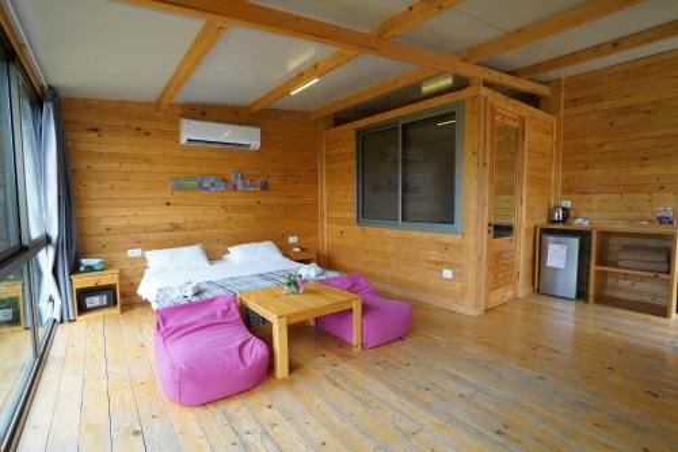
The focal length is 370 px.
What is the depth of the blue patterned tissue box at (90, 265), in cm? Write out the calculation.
Endpoints: (77, 265), (105, 265)
True size ~ 30.0 cm
Size in pixels = 105 - 77 = 28 px
Depth = focal length * true size / size in pixels = 370 * 30.0 / 28 = 396.4 cm
